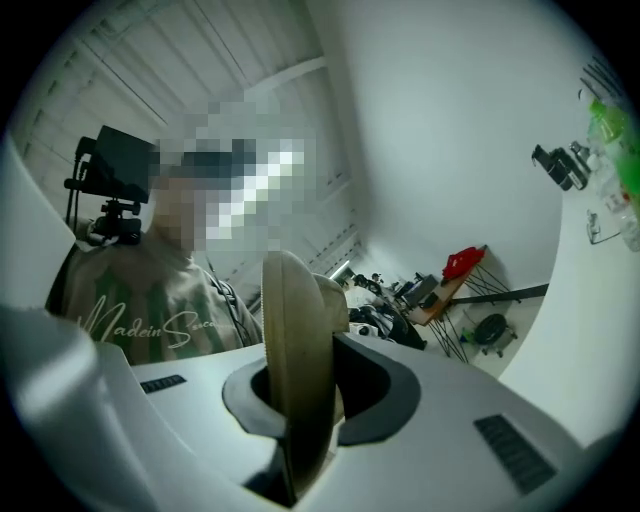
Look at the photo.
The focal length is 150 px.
The camera depth at point (451,296) is 3 feet.
Between point (364,184) and point (447,159), the nearer to the camera turns out to be point (447,159).
The camera sees point (414,314) at a depth of 5 feet.
